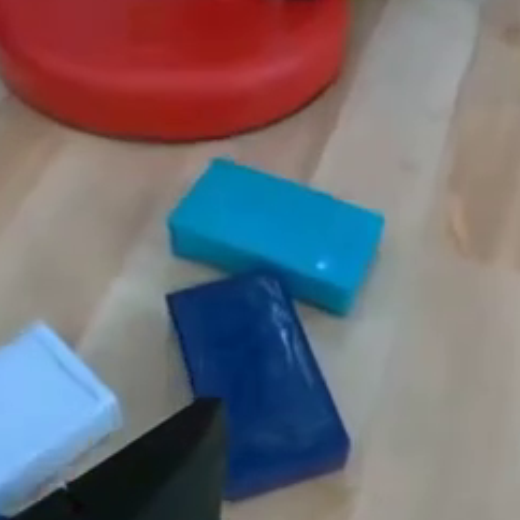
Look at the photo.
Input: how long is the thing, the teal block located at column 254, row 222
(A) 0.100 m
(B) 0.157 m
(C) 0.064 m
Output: (C) 0.064 m
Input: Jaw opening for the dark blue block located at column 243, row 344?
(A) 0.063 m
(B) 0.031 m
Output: (B) 0.031 m
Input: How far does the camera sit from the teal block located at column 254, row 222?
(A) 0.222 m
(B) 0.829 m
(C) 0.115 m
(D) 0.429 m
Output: (A) 0.222 m
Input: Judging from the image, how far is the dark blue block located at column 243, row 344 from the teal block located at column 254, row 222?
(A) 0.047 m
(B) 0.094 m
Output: (A) 0.047 m
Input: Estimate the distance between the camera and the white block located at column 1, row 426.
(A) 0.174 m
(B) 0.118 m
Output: (A) 0.174 m
